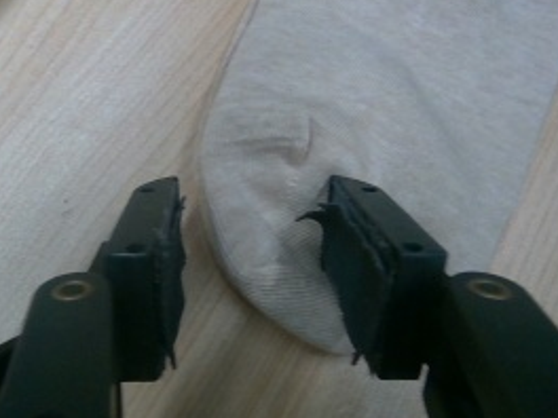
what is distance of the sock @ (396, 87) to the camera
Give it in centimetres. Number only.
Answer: 12.6
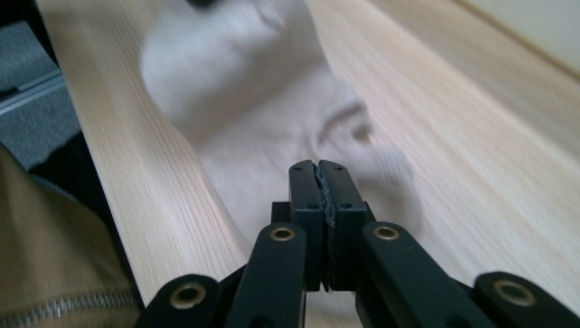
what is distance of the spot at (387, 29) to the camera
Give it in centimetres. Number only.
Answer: 18.8
